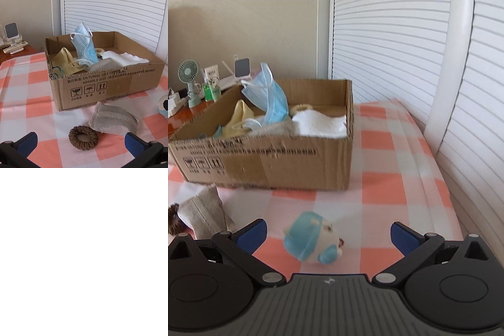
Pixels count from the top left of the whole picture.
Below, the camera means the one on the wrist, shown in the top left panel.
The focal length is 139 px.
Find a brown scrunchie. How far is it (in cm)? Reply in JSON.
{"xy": [84, 137], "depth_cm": 22.2}
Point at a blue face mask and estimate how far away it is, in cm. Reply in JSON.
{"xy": [85, 50], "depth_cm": 36.2}
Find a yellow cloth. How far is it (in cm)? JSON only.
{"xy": [64, 61], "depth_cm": 33.3}
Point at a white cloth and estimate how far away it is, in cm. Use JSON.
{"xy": [123, 60], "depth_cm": 34.5}
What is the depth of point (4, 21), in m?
0.684
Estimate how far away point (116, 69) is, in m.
0.237
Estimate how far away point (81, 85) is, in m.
0.235
